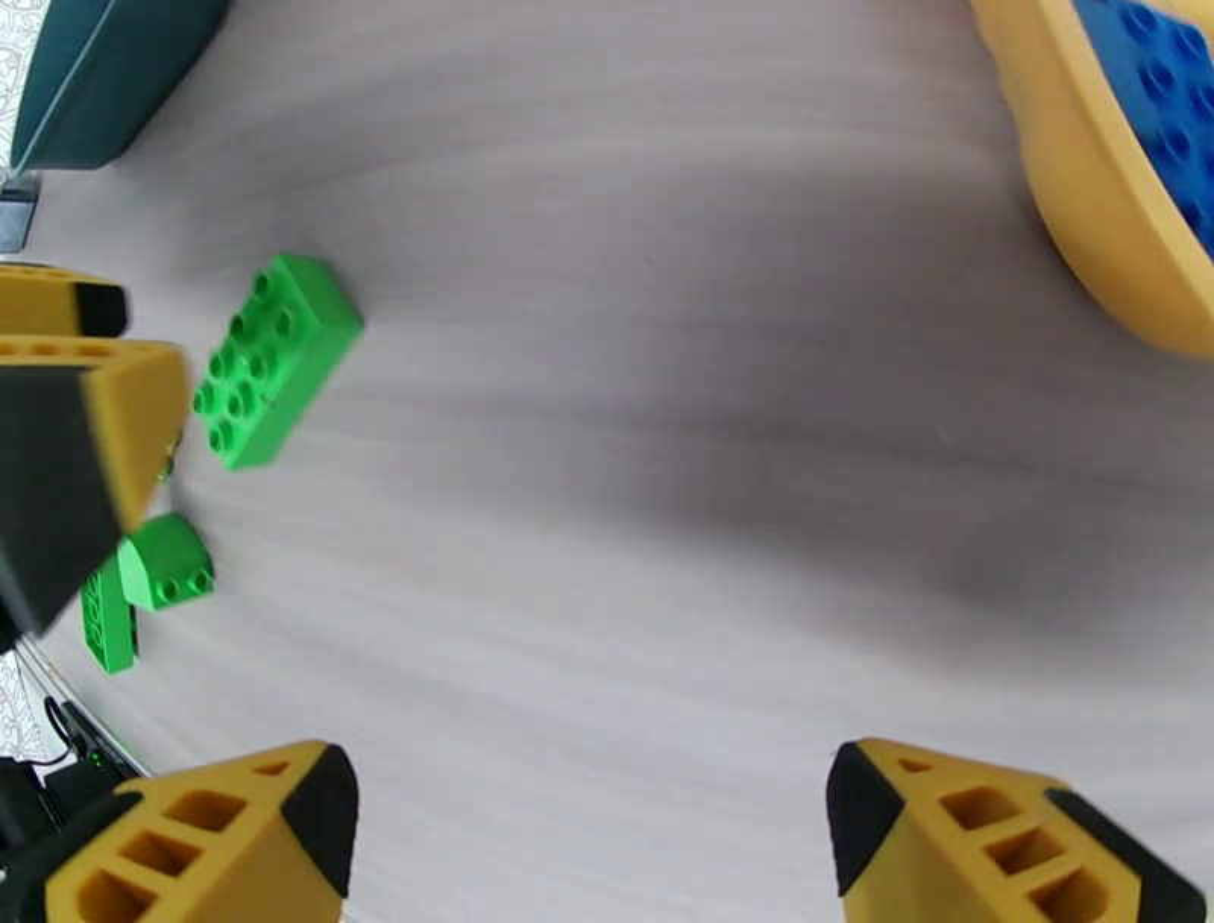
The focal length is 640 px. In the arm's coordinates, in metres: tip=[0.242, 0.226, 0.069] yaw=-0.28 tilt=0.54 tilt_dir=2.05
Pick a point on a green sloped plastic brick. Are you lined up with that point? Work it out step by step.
Green sloped plastic brick: at (296, 325)
Going straight down, the gripper lands at: (708, 658)
Error right in the picture ≈ -0.105 m
Error up in the picture ≈ 0.082 m
Picture right, in the arm's axes = (cos(yaw), sin(yaw)) = (cos(-0.28), sin(-0.28)) = (0.961, -0.276)
Picture up, in the arm's axes = (-sin(yaw), cos(yaw)) = (0.276, 0.961)
Move = error right · picture right + error up · picture up = -0.105 · (0.961, -0.276) + 0.082 · (0.276, 0.961) = (-0.078, 0.108) m
Target = tip + move = (0.242, 0.226) + (-0.078, 0.108) = (0.164, 0.334) m
Length of the move = √((-0.078)² + 0.108²) = 0.133 m
Lined up (within 0.02 m)? 0.133 ≥ 0.02, so no
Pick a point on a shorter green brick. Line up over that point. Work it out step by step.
Shorter green brick: at (111, 639)
Going straight down, the gripper lands at: (708, 658)
Error right in the picture ≈ -0.287 m
Error up in the picture ≈ -0.048 m, ignoring height (the point only appears above the landing spot because of the viewpoint)
Picture right, in the arm's axes = (cos(yaw), sin(yaw)) = (cos(-0.28), sin(-0.28)) = (0.961, -0.276)
Picture up, in the arm's axes = (-sin(yaw), cos(yaw)) = (0.276, 0.961)
Move = error right · picture right + error up · picture up = -0.287 · (0.961, -0.276) + (-0.048) · (0.276, 0.961) = (-0.289, 0.033) m
Target = tip + move = (0.242, 0.226) + (-0.289, 0.033) = (-0.047, 0.259) m
Length of the move = √((-0.289)² + 0.033²) = 0.291 m
Lined up before the move (within 0.02 m)? 0.291 ≥ 0.02, so no
